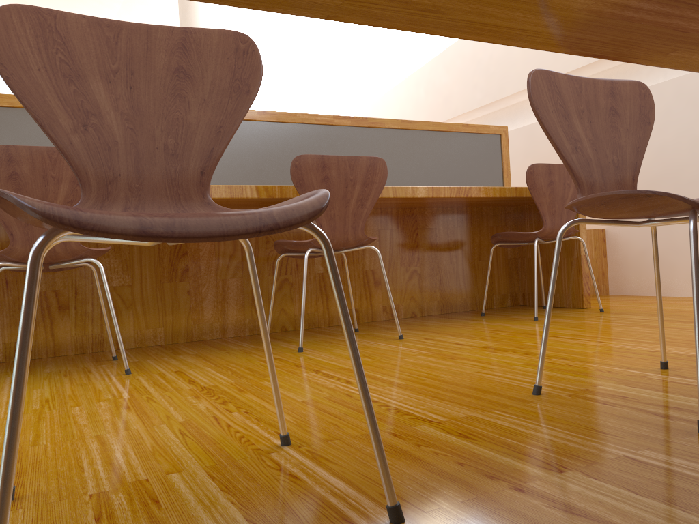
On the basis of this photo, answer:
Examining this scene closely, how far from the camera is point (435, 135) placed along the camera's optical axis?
127 inches

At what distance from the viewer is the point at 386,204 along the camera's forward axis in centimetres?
280

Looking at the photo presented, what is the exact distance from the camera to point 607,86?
4.55 ft

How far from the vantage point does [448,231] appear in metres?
3.20

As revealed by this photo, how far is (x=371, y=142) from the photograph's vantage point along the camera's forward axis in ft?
10.0

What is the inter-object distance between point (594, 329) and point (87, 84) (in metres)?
1.92

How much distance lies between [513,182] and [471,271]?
1.51m

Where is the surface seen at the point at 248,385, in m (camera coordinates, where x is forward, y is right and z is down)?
(1.54, -0.26, 0.32)

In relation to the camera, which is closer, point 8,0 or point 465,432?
point 465,432

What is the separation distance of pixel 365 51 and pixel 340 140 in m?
4.04

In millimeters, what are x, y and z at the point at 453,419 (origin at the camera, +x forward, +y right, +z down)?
(1116, 192, 290)

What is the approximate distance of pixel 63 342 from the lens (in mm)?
2357

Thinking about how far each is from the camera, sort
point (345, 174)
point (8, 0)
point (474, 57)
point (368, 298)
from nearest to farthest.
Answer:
point (345, 174), point (368, 298), point (474, 57), point (8, 0)

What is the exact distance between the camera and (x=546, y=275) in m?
3.22

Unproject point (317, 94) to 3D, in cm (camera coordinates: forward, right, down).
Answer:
(780, -41, -216)

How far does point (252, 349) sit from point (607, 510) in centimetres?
166

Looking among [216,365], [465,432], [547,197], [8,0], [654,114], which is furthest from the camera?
[8,0]

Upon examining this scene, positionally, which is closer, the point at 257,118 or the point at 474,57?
the point at 257,118

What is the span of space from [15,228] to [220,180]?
3.52 feet

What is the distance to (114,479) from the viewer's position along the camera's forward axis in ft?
2.93

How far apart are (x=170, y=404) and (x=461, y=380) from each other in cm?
68

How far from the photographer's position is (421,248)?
3.12 m

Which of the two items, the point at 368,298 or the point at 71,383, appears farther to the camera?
the point at 368,298
